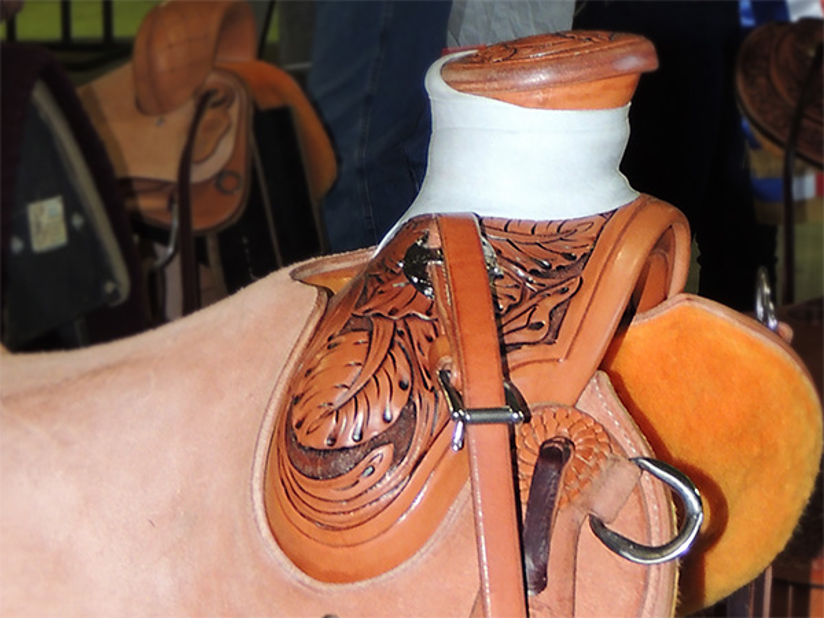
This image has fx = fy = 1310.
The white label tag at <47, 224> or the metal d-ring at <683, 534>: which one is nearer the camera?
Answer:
the metal d-ring
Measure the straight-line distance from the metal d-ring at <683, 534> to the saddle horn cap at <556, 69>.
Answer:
9.9 inches
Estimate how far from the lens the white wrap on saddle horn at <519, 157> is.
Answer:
28.9 inches
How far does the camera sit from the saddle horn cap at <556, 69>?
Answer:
27.6 inches
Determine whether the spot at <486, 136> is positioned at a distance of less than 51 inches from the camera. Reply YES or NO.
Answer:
YES
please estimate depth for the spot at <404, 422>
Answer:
26.6 inches
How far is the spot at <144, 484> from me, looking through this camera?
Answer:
31.0 inches
